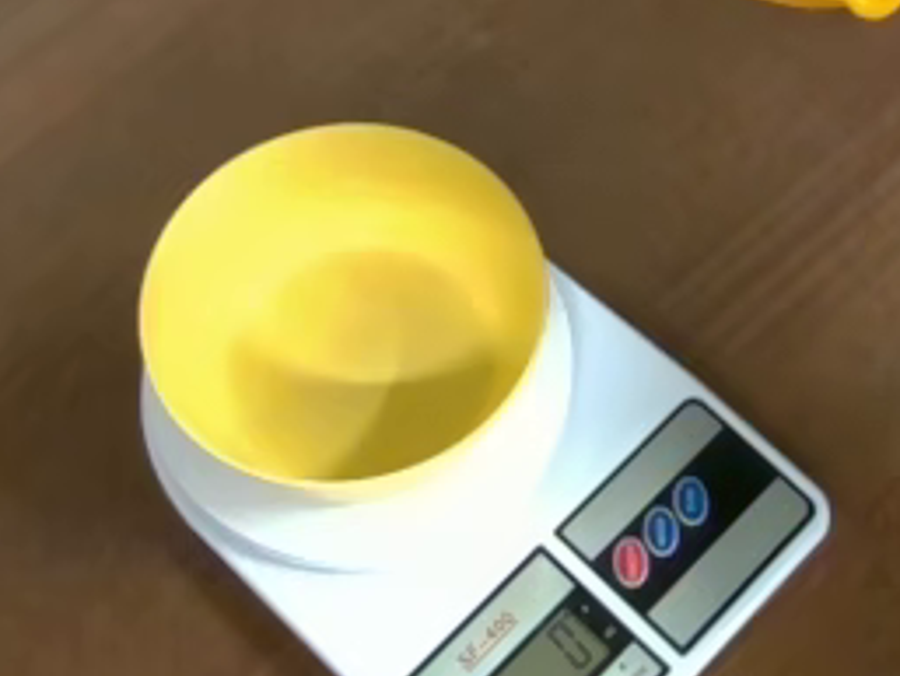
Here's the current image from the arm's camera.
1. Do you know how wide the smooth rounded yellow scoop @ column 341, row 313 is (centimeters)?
11.8
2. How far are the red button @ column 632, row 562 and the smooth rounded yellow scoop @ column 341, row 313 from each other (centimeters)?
12.4
